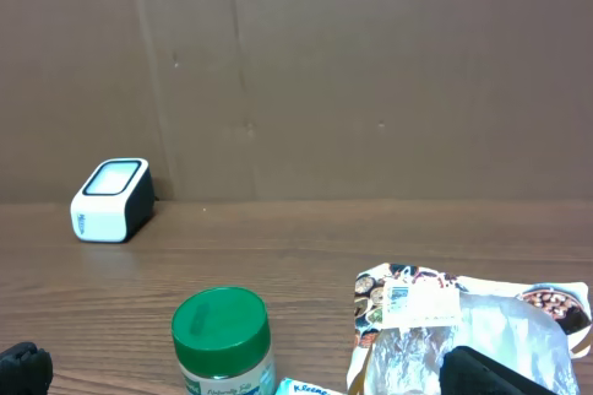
**With respect to the gripper, is the jar at (221, 318) located on the left or on the right? Use a full sentence.**
Compared with the jaws, the jar at (221, 318) is off to the left.

**What is the depth gap between the gripper fingertips and the jar at (221, 318), along the approach direction only? I need it in cm. Use a full sentence.**
Counting only the direction the gripper points, the jar at (221, 318) is ahead of the jaw tips by 14.5 cm.

